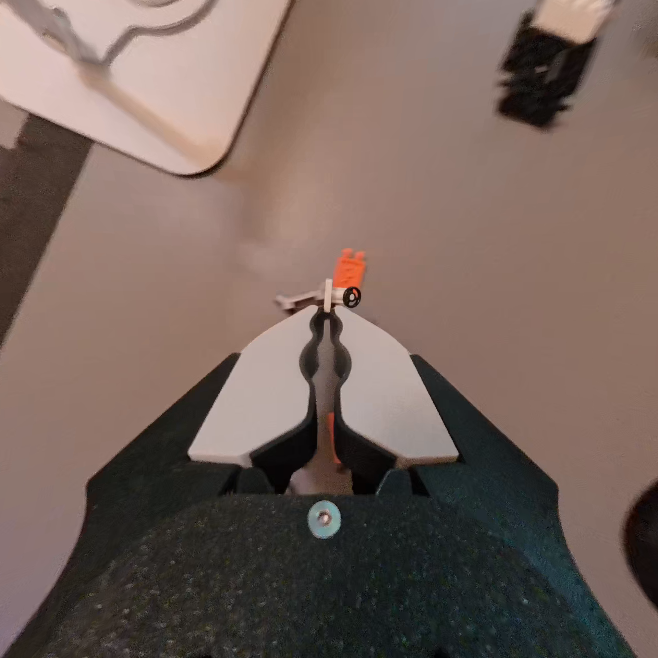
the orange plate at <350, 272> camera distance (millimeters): 175
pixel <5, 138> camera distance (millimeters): 182
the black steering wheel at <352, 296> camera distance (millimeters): 140
